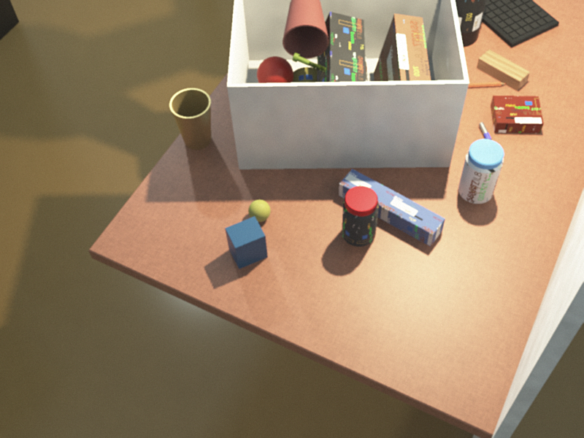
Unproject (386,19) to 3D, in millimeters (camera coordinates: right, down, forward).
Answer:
(189, -400, 1484)

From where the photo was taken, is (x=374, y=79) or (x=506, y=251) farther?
(x=374, y=79)

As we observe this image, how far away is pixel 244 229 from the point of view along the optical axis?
1.251 m

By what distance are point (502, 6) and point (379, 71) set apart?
14.46 inches

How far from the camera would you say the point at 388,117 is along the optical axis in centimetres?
129.1

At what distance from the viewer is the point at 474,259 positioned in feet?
4.208

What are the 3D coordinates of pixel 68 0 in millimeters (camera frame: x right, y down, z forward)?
(-839, -822, 2785)

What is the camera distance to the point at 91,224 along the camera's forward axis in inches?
86.27

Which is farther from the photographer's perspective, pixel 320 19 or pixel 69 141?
pixel 69 141

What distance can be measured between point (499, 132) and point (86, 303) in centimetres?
120.8

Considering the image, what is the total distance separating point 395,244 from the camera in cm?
130.5

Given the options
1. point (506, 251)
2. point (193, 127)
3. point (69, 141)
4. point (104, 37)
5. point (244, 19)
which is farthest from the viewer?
point (104, 37)

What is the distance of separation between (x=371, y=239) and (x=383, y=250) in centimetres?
3.1

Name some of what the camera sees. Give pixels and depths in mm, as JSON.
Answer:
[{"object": "cup", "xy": [305, 36], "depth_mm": 1412}, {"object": "bolt", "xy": [308, 63], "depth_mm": 1346}]

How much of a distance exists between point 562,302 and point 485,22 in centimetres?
94.0

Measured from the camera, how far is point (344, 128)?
4.313 ft

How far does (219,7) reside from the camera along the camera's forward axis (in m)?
2.733

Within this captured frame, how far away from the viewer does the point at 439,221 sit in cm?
128.4
